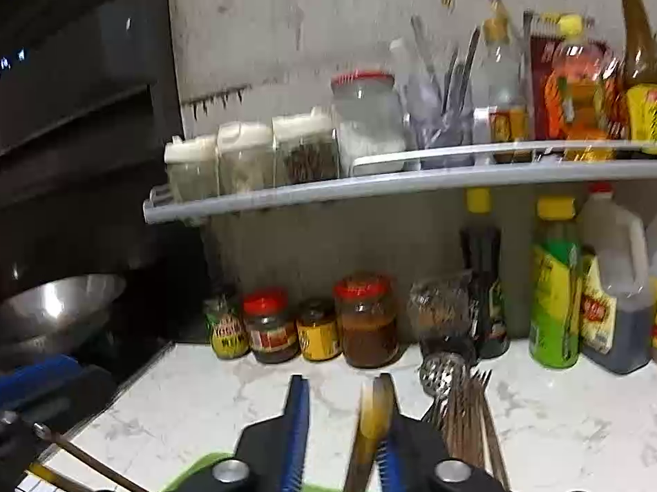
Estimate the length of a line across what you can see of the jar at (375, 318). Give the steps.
Physical size ≈ 8.5 cm
Endpoints: (339, 324), (396, 316)
Size in the image = √((396 - 339)² + (324 - 316)²) = 58 px
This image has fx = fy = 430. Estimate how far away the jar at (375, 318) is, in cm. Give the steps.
Distance = focal length × physical size / size in the image = 430 × 8.5 / 58 = 63.0 cm
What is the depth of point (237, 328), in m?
0.717
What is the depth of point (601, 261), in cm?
49.8
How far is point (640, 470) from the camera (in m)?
0.330
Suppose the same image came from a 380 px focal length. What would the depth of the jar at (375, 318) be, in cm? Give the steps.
Distance = focal length × physical size / size in the image = 380 × 8.5 / 58 = 55.7 cm
